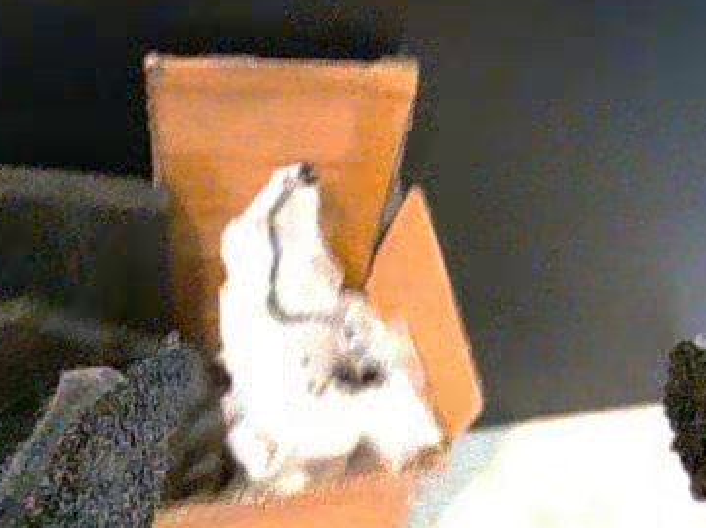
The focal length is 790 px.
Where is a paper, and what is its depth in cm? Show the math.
Location: (307, 357)
Edges: (259, 189), (341, 462)
Size in the image = sqrt((341 - 259)^2 + (462 - 189)^2) = 285 px
Physical size: about 16.4 cm
Depth = focal length * physical size / size in the image = 790 * 16.4 / 285 = 45.5 cm
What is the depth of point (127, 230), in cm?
46.7
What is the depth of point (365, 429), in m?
0.457
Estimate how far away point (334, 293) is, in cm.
48.0
